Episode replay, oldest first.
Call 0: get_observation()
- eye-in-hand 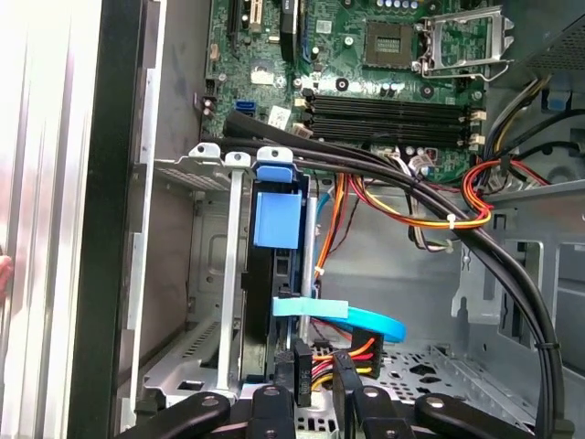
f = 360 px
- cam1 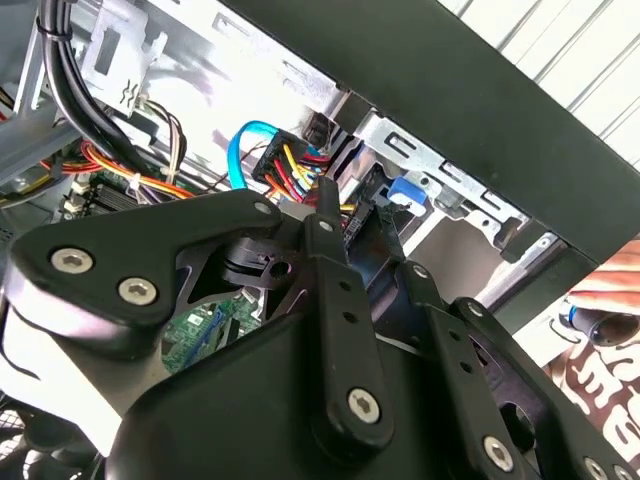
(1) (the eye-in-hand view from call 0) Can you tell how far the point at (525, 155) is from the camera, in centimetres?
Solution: 32.2 cm
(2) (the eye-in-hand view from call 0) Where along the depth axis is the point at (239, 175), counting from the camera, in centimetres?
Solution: 18.1 cm
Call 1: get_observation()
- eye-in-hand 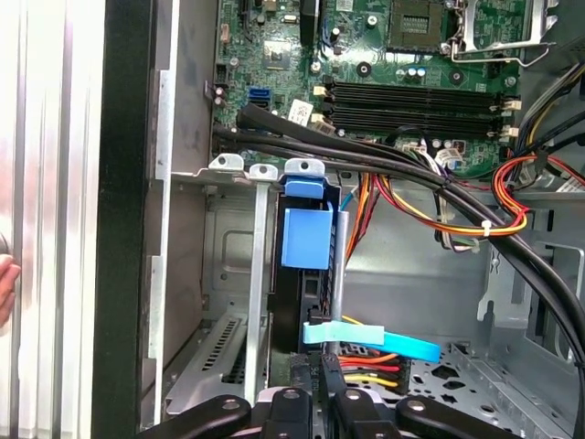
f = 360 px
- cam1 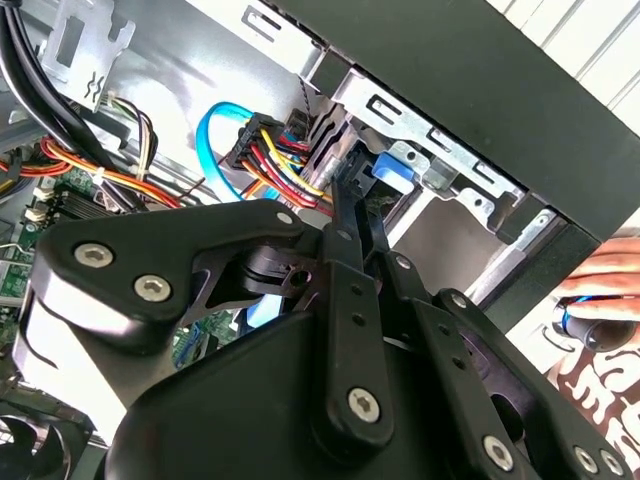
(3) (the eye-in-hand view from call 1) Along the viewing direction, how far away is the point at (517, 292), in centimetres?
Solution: 26.0 cm
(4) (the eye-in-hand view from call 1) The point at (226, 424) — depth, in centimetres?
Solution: 9.8 cm
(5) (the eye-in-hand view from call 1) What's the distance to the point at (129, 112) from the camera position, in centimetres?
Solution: 14.3 cm
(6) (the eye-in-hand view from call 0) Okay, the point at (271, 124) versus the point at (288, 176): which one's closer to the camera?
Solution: The point at (288, 176)
